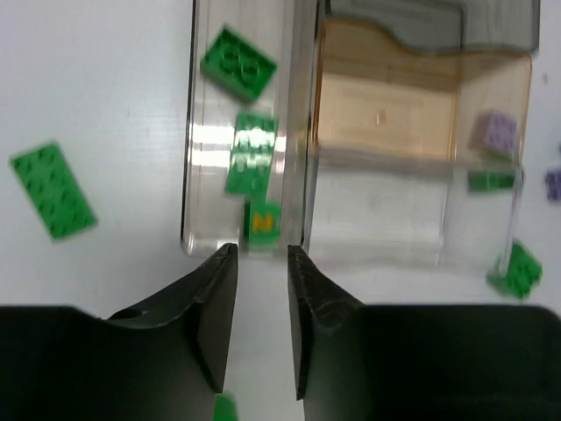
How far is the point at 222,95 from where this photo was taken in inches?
10.42

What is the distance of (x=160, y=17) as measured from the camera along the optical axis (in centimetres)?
25.2

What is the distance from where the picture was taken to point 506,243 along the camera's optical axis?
1.084 feet

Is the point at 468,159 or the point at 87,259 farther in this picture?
the point at 468,159

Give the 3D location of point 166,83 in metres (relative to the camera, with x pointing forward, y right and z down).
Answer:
(0.256, -0.080, -0.097)

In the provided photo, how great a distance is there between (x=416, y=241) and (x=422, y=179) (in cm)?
5.6

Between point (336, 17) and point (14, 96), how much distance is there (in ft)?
0.734

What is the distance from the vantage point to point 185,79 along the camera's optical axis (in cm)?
25.9

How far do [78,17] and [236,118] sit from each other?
13.0 cm

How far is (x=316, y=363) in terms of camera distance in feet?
0.167

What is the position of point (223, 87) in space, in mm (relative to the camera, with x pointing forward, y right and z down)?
(264, -39, -97)

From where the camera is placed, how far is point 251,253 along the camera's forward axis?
0.918 feet

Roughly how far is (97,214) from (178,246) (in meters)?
0.063

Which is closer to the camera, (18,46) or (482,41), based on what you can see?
(18,46)

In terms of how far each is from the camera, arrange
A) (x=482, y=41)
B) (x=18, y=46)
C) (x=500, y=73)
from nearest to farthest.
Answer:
(x=18, y=46) < (x=500, y=73) < (x=482, y=41)

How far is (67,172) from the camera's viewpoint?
240mm

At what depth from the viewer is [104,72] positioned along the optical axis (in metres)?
0.247
